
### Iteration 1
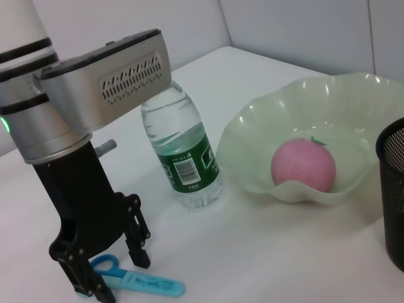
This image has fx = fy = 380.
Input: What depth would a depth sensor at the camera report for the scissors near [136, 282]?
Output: 0.37 m
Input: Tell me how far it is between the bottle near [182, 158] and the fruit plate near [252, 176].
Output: 0.08 m
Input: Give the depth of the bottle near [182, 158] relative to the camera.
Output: 0.40 m
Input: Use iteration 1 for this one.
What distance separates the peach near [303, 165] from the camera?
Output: 0.36 m

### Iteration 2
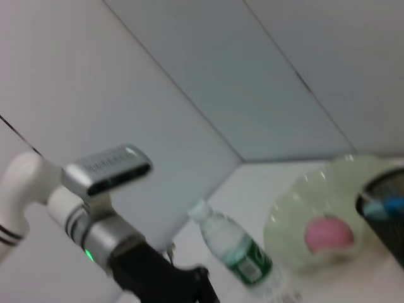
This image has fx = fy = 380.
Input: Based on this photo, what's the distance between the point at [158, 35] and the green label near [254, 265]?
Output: 0.57 m
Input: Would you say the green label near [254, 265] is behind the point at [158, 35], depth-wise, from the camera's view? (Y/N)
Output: N
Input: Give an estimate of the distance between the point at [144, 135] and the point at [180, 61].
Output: 0.21 m
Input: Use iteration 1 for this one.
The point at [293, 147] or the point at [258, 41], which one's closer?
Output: the point at [293, 147]
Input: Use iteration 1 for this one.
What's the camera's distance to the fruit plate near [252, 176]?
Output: 0.42 m
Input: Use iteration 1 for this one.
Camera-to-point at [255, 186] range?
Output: 0.38 m
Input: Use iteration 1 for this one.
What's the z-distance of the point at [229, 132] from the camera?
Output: 0.45 m
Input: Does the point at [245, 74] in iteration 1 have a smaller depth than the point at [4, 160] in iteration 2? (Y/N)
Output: Y
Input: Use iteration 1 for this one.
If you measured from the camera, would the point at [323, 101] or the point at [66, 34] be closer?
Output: the point at [323, 101]
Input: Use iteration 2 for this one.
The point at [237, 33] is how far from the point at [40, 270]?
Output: 0.67 m
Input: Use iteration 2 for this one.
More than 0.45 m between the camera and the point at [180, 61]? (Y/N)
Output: Y
